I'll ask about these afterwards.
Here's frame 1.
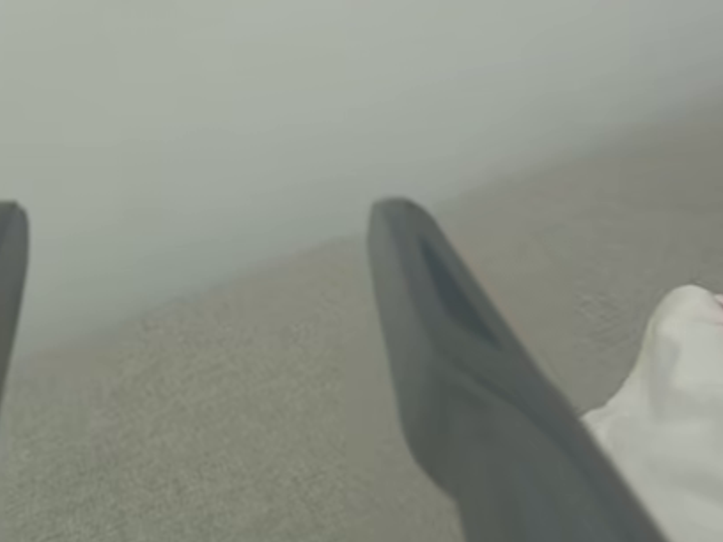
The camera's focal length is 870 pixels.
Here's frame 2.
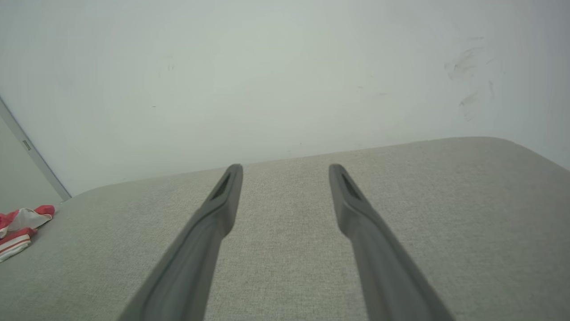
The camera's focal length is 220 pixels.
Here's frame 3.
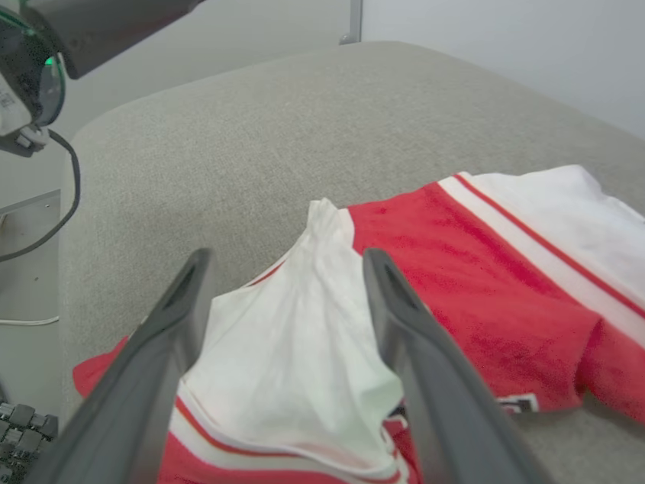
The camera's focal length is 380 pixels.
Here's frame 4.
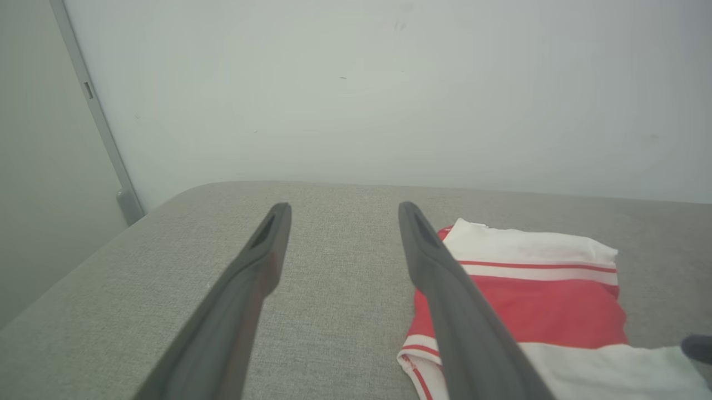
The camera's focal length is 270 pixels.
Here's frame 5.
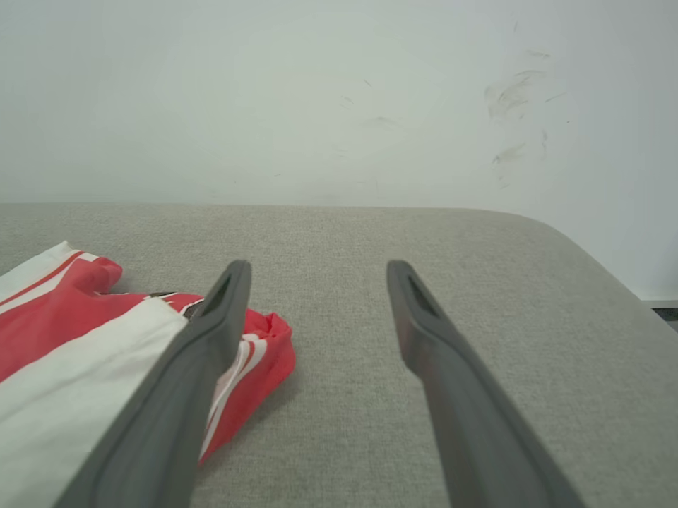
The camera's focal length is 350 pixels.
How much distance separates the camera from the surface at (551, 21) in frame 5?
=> It's about 46.0 centimetres away.
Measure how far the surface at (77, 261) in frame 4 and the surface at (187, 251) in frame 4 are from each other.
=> The distance is about 55.0 centimetres.
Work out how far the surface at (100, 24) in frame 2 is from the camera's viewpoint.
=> About 56.0 centimetres.
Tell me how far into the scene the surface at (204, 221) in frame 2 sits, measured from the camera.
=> Somewhere near 7.6 centimetres.
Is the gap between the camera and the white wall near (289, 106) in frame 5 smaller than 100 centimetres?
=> Yes.
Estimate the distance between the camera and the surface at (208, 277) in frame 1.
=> Approximately 61.8 centimetres.
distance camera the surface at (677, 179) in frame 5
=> 59.9 centimetres or so.
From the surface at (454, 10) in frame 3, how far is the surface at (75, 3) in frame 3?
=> Approximately 63.3 centimetres.
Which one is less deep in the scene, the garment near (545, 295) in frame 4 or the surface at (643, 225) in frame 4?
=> the garment near (545, 295) in frame 4
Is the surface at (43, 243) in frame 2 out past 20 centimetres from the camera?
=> Yes.
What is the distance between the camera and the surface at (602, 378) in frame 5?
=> It's about 22.7 centimetres away.
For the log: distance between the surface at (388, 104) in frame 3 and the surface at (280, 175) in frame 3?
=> Somewhere around 14.9 centimetres.
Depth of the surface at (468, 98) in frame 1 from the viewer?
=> I'd estimate 65.1 centimetres.
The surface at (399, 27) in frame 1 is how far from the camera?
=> 59.7 centimetres.
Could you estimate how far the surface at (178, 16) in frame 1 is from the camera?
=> Roughly 52.2 centimetres.
